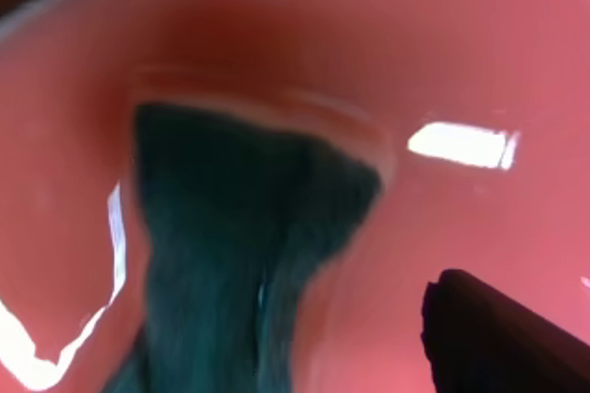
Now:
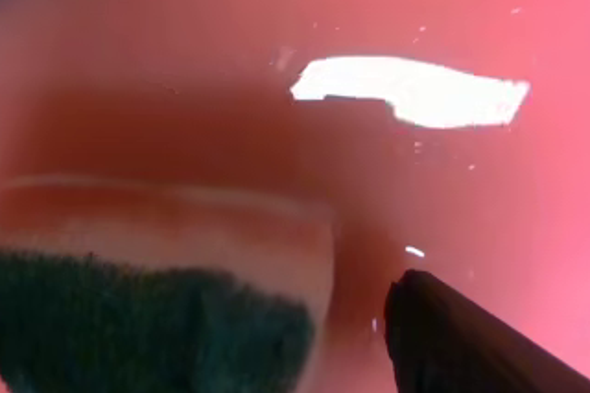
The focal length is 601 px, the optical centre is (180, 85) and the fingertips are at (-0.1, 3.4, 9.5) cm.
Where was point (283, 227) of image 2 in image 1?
[360, 125]
